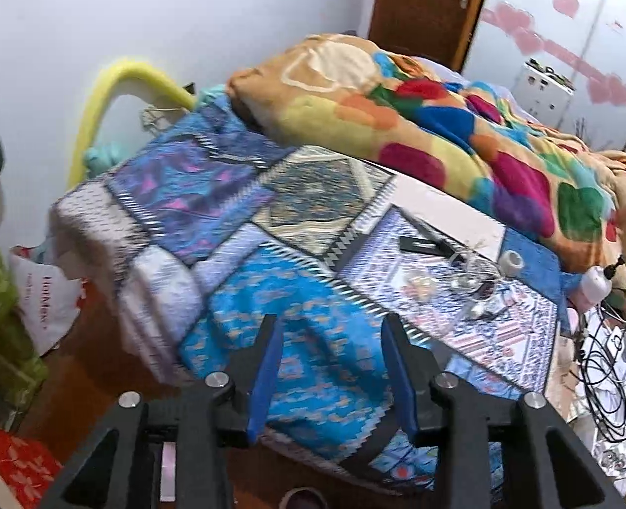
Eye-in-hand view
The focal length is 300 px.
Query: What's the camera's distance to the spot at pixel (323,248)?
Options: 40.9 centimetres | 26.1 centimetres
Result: 40.9 centimetres
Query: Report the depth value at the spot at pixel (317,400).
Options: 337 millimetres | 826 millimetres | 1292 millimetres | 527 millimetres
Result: 337 millimetres
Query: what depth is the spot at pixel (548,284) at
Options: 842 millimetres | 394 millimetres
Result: 394 millimetres
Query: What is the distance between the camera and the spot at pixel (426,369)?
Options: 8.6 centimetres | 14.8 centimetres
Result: 8.6 centimetres
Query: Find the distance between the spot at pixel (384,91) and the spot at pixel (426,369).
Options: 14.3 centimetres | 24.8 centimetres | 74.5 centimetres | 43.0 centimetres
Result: 74.5 centimetres
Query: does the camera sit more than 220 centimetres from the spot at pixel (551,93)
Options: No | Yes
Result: No
